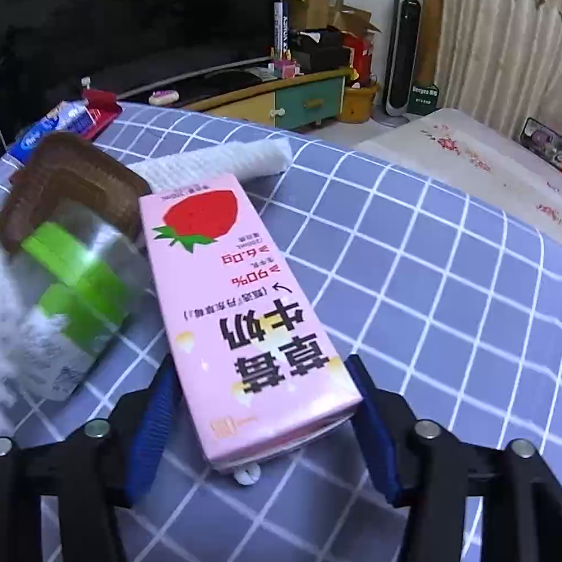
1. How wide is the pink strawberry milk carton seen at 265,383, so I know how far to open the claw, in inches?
1.8 inches wide.
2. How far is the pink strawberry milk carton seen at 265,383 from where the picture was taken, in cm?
Estimated at 9.6 centimetres.
